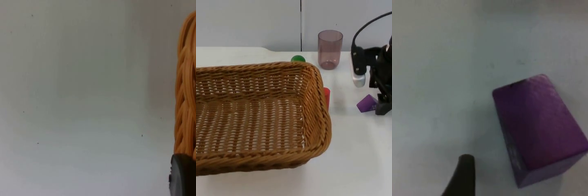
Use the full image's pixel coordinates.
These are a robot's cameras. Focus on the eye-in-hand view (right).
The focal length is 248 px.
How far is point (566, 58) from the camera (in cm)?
13.0
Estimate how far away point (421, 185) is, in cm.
13.3
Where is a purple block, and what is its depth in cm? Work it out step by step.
Location: (540, 126)
Opposite edges: (504, 139), (572, 116)
Apparent size = √((572 − 504)² + (139 − 116)²) = 72 px
Physical size ≈ 3.4 cm
Depth = focal length × physical size ÷ apparent size = 248 × 3.4 ÷ 72 = 11.7 cm
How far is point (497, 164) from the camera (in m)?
0.14
